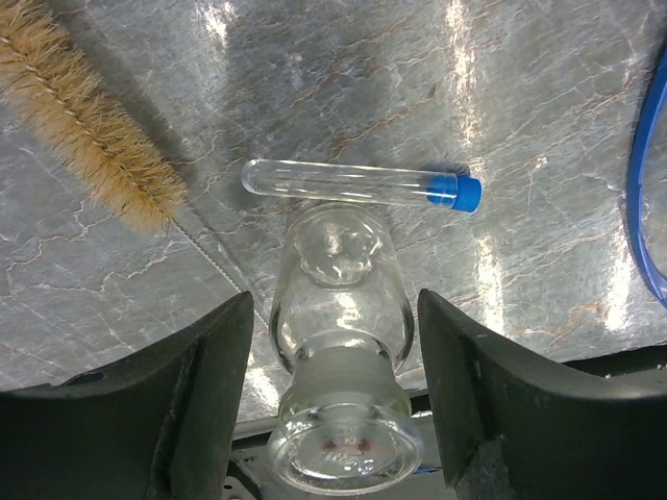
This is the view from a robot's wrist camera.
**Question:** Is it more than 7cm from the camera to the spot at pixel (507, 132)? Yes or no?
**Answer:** Yes

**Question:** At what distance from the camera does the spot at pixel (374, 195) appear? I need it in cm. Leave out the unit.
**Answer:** 15.2

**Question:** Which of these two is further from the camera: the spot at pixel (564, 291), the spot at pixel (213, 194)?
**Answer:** spot at pixel (564, 291)

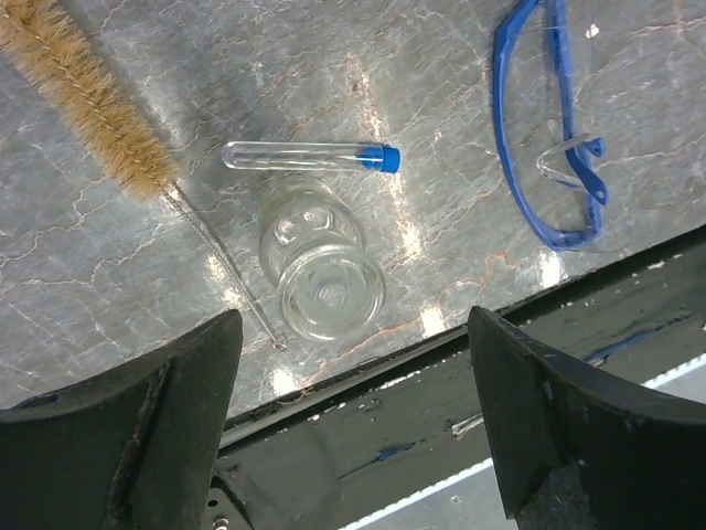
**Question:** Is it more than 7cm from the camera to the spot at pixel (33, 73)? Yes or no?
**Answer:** Yes

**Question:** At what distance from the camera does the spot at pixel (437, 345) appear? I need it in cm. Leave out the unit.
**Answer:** 28.8

